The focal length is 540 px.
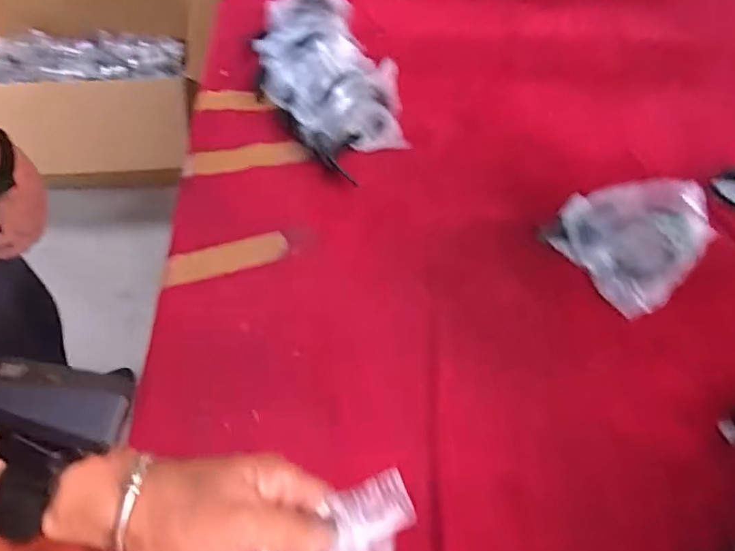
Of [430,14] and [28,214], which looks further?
[430,14]

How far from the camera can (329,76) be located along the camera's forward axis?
63.8 centimetres

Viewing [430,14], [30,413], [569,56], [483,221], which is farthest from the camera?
[430,14]

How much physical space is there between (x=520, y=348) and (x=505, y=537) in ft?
0.57

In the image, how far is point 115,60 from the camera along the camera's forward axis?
146.3cm

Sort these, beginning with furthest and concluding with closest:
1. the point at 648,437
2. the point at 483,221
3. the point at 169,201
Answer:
the point at 169,201 > the point at 483,221 > the point at 648,437

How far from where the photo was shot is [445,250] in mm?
615

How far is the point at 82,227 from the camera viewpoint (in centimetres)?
140.3

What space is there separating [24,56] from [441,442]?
164.7 cm

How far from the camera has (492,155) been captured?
685 mm

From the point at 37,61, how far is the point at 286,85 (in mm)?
1256

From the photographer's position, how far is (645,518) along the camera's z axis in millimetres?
469

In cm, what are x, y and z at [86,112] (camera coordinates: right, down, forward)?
(-68.0, -39.5, 121.7)

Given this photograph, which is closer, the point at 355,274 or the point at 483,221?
the point at 355,274

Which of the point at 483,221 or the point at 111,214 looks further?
the point at 111,214

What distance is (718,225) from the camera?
0.67 meters

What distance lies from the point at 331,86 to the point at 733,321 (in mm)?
494

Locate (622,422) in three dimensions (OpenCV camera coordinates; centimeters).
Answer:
(22.3, 12.9, 51.8)

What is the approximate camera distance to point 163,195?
4.629ft

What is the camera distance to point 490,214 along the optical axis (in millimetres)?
645

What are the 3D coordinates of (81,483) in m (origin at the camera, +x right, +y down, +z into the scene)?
(-0.140, 0.102, 0.258)

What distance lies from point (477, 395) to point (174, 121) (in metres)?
0.97
